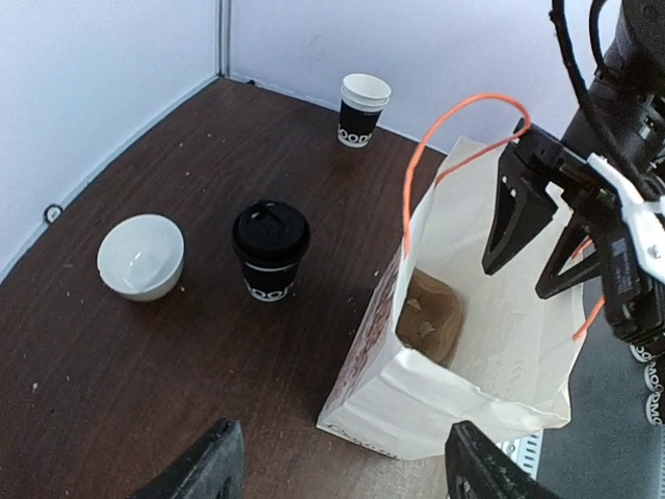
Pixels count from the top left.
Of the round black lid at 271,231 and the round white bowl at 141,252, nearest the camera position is the round black lid.
